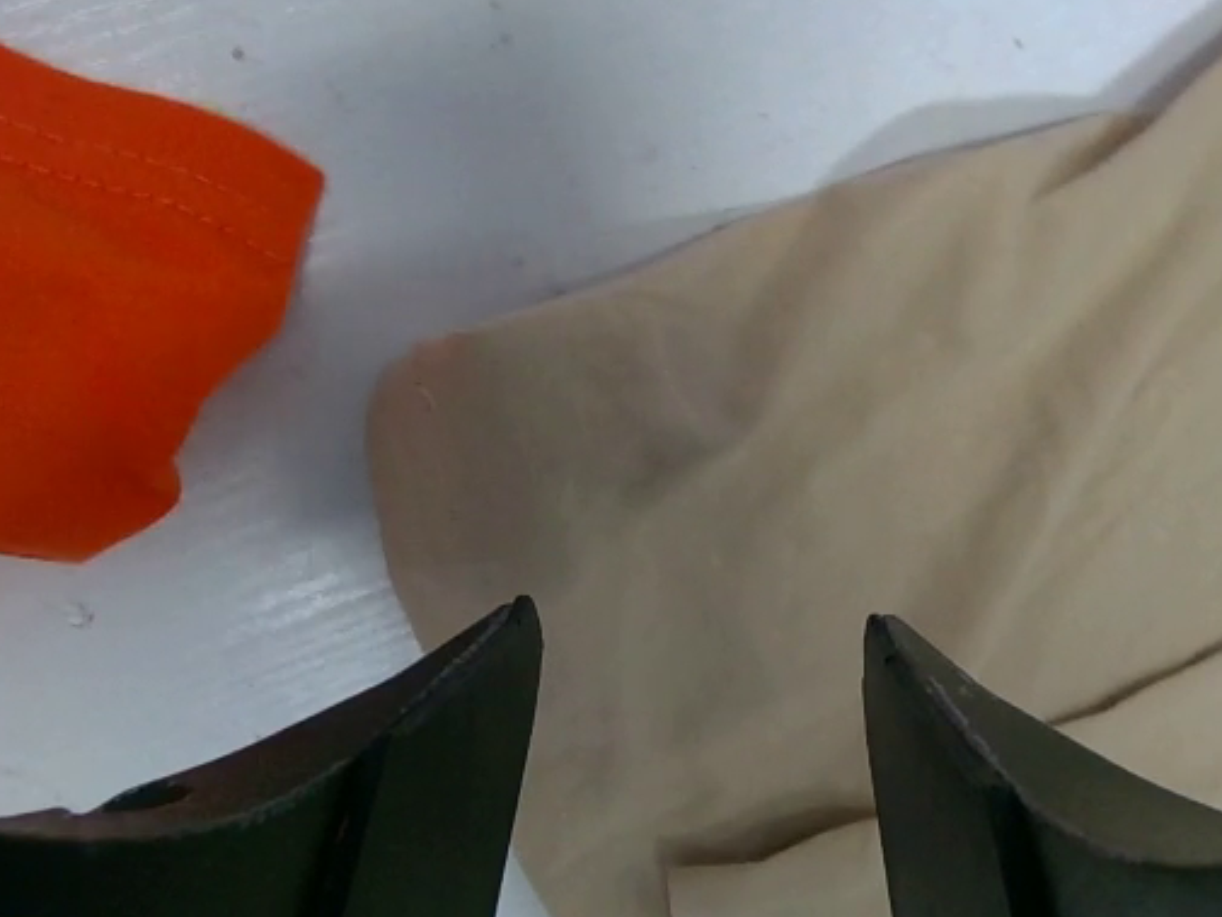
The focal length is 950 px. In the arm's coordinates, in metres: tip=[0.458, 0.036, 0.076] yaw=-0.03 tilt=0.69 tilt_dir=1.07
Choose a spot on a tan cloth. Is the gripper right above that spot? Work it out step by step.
Tan cloth: pixel (1131, 405)
Where the gripper would land: (612, 524)
Gap right in the picture ≈ 0.138 m
Gap up in the picture ≈ 0.020 m
Picture right, in the arm's axes = (cos(yaw), sin(yaw)) = (cos(-0.03), sin(-0.03)) = (1.000, -0.030)
Picture up, in the arm's axes = (-sin(yaw), cos(yaw)) = (0.030, 1.000)
Move = gap right · picture right + gap up · picture up = 0.138 · (1.000, -0.030) + 0.020 · (0.030, 1.000) = (0.139, 0.016) m
New position = tip + move = (0.458, 0.036) + (0.139, 0.016) = (0.597, 0.052) m
Length of the move = √(0.139² + 0.016²) = 0.140 m
Lined up (within 0.02 m)? 0.140 ≥ 0.02, so no
